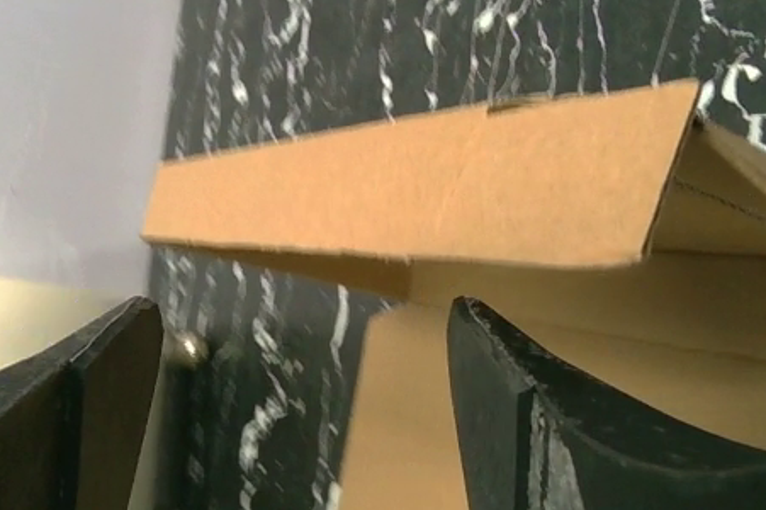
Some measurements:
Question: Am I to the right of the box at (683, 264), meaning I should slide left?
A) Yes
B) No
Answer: B

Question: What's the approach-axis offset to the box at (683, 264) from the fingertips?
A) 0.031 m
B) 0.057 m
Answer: B

